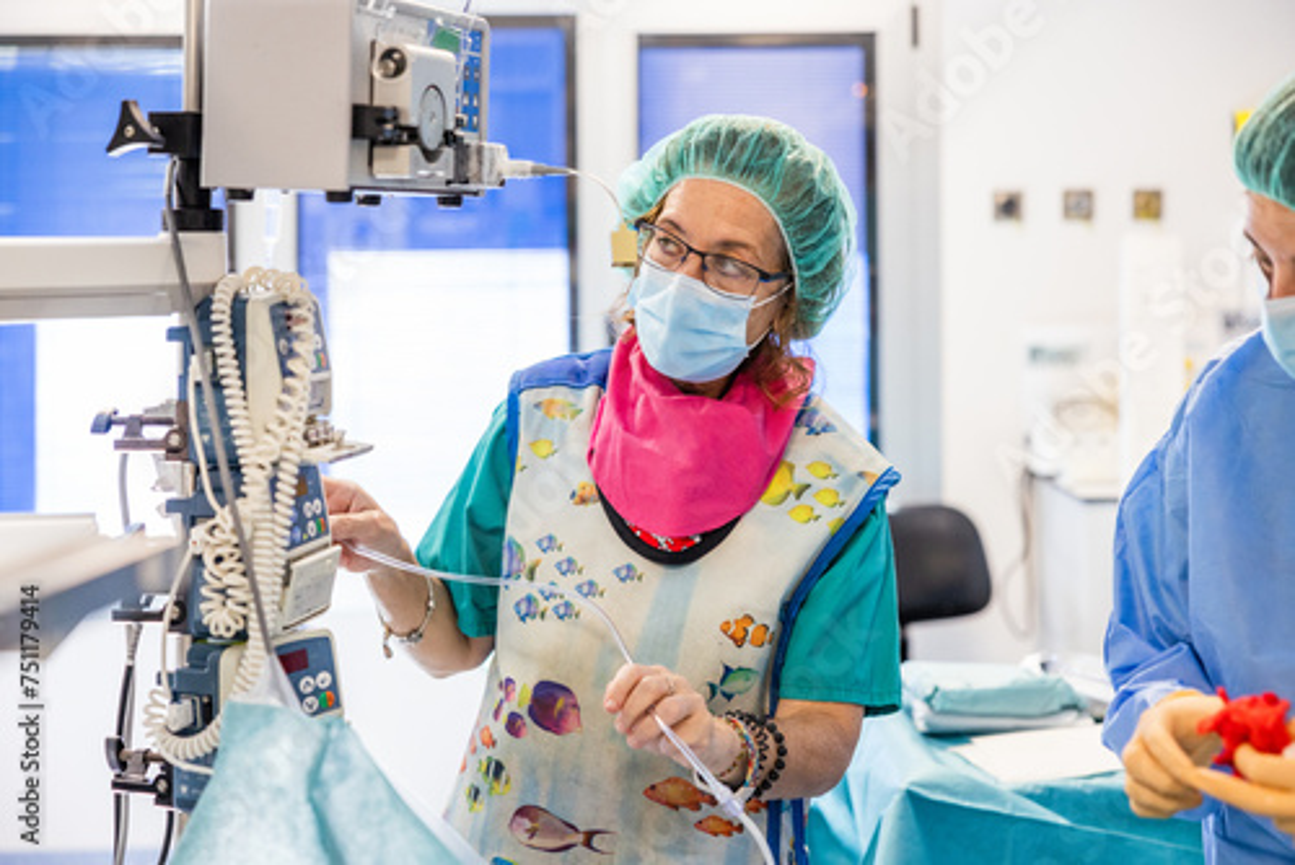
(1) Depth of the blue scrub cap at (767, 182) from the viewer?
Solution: It's roughly 6.0 ft from the lens.
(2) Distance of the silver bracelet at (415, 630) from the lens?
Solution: Estimated at 6.0 ft.
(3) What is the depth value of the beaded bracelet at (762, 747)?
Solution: 5.4 ft.
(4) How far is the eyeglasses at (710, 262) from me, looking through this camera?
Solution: It's roughly 5.9 ft from the lens.
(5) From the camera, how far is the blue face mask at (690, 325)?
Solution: Approximately 5.9 ft.
